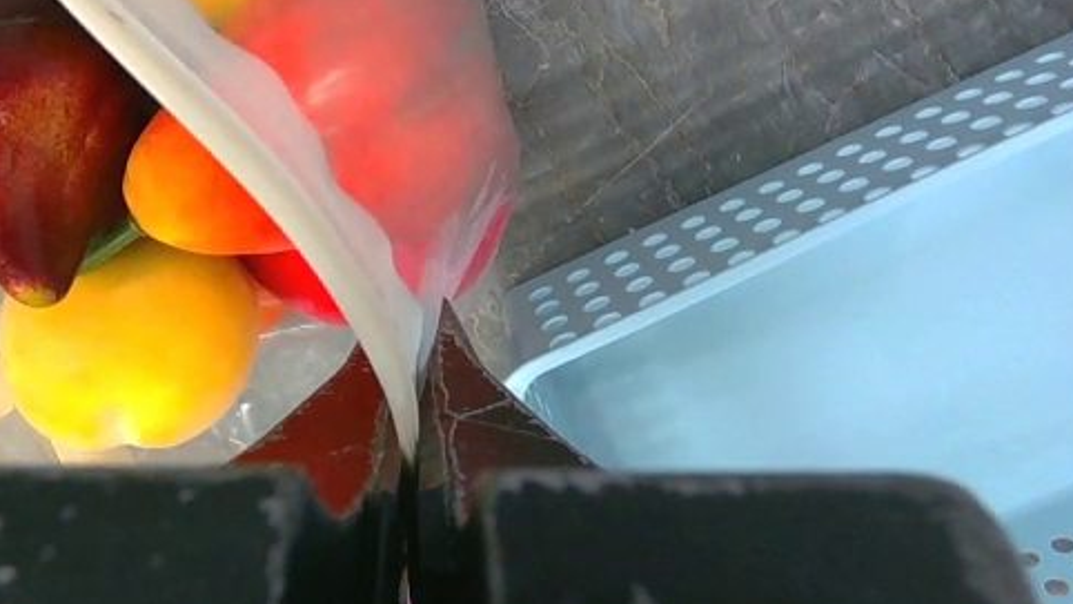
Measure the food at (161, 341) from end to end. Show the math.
Physical span ≈ 5.8 cm
Edges: (21, 407), (257, 297)
Span in pixels = √((257 - 21)² + (407 - 297)²) = 260 px
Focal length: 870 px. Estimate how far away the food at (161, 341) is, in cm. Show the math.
Distance = focal length · physical span / span in pixels = 870 · 5.8 / 260 = 19.4 cm
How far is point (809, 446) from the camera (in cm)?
35.5
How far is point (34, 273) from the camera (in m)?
0.17
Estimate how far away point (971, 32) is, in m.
0.32
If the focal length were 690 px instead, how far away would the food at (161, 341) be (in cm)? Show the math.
Distance = focal length · physical span / span in pixels = 690 · 5.8 / 260 = 15.4 cm
